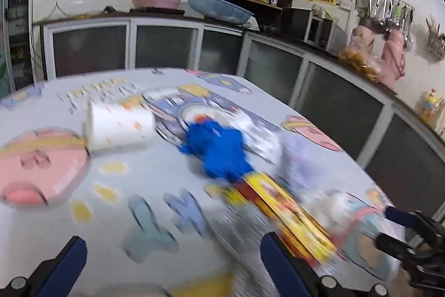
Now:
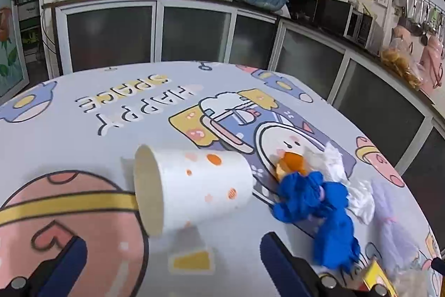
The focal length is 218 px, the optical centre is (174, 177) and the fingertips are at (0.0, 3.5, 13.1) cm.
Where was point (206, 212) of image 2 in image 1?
[120, 136]
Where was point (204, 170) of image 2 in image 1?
[119, 112]
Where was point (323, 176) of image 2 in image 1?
[222, 125]
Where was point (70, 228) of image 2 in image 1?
[45, 153]
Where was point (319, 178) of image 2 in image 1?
[214, 125]
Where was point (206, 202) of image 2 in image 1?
[118, 127]
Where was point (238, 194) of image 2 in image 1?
[143, 127]
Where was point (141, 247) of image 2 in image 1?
[84, 161]
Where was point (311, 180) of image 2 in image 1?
[205, 125]
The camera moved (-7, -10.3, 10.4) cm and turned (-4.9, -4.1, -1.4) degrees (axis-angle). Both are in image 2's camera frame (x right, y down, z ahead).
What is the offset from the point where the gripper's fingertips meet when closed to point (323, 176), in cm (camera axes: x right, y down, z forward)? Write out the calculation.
In image 1: (222, 125)
Lens distortion: too large to triangulate
Estimated depth ≈ 21.8 cm
Right of the camera ≈ 18.1 cm
Down from the camera ≈ -0.2 cm
From the fingertips = (right, down, depth) - fingertips = (18.1, -0.2, 21.8) - (0.0, 3.5, 13.1) = (18.1, -3.7, 8.7) cm
Between the fingers? no
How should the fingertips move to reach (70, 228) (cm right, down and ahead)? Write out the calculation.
In image 1: (45, 153)
Lens distortion: too large to triangulate
Estimated depth ≈ 16.8 cm
Right of the camera ≈ -8.9 cm
Down from the camera ≈ 4.3 cm
From the fingertips = (right, down, depth) - fingertips = (-8.9, 4.3, 16.8) - (0.0, 3.5, 13.1) = (-8.9, 0.8, 3.7) cm
Between the fingers? no
